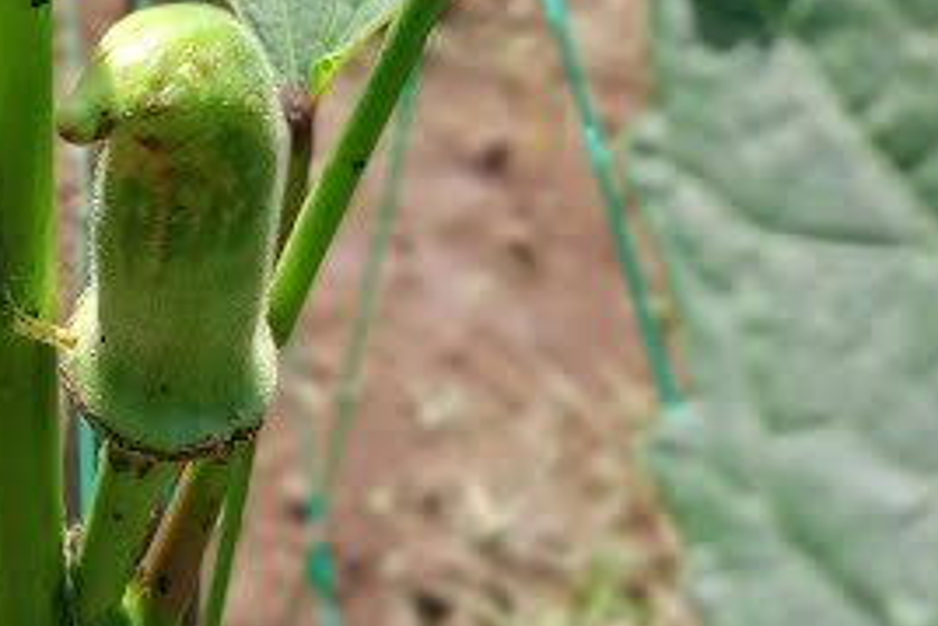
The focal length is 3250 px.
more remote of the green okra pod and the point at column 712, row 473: The green okra pod
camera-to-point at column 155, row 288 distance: 43 centimeters
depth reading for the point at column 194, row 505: 48 centimeters
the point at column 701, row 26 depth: 29 centimeters
